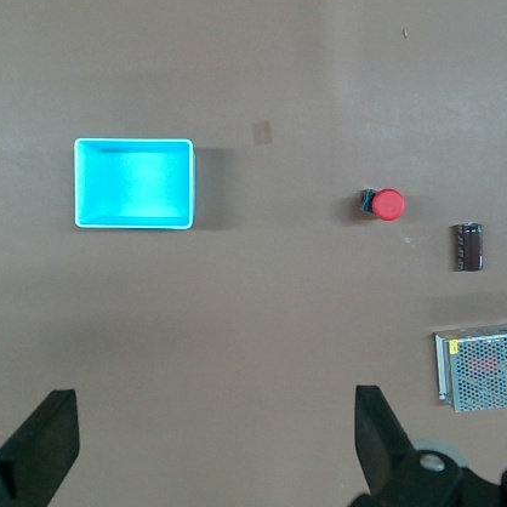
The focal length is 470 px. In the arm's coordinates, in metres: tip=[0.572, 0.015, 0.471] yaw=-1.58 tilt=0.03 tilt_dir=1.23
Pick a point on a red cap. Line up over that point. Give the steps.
Red cap: at (388, 204)
Going straight down, the gripper lands at: (252, 239)
Error right in the image ≈ 0.164 m
Error up in the image ≈ 0.049 m
Image right, in the arm's axes = (cos(yaw), sin(yaw)) = (cos(-1.58), sin(-1.58)) = (-0.009, -1.000)
Image up, in the arm's axes = (-sin(yaw), cos(yaw)) = (1.000, -0.009)
Move = error right × image right + error up × image up = 0.164 × (-0.009, -1.000) + 0.049 × (1.000, -0.009) = (0.048, -0.164) m
Goal = tip + move = (0.572, 0.015) + (0.048, -0.164) = (0.620, -0.149) m
Length of the move = √(0.048² + (-0.164)²) = 0.171 m
Already lined up (within 0.02 m)? 0.171 ≥ 0.02, so no
